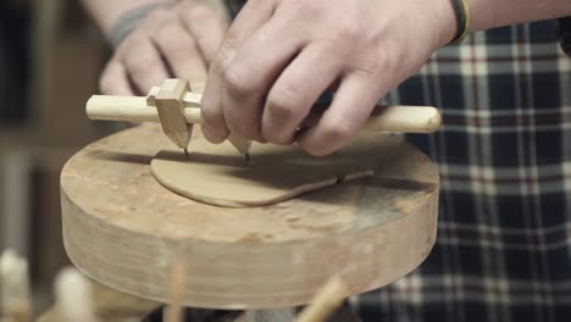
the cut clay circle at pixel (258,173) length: 151 mm
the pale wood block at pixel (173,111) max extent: 47 mm
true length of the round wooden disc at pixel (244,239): 232 mm
